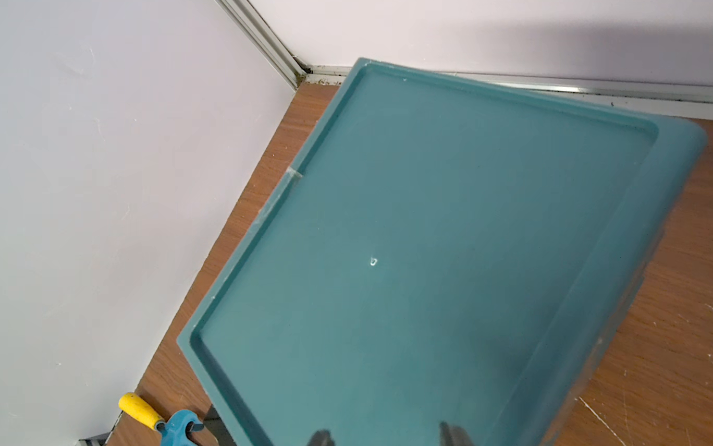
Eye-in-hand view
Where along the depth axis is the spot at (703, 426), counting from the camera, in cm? about 23.8 cm
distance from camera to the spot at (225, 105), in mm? about 648 mm
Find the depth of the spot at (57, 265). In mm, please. about 527 mm
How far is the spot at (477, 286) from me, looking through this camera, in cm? about 14.5 cm
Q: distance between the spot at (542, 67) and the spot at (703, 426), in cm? about 33.5 cm
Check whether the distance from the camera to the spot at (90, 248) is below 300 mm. no
